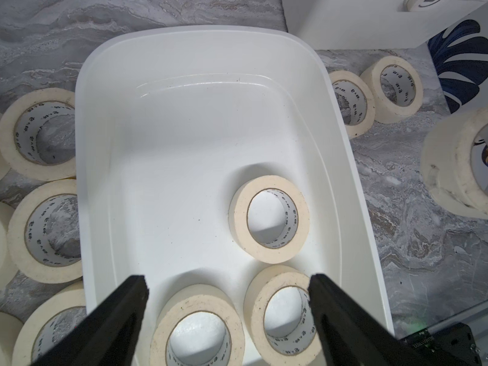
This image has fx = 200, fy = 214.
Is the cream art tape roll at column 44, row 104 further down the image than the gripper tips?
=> no
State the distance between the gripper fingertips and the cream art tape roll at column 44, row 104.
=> about 32.2 cm
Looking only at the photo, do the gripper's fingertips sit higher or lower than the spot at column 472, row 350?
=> higher
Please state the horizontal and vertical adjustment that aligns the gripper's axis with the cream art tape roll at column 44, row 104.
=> left: 23.8 cm / up: 4.1 cm
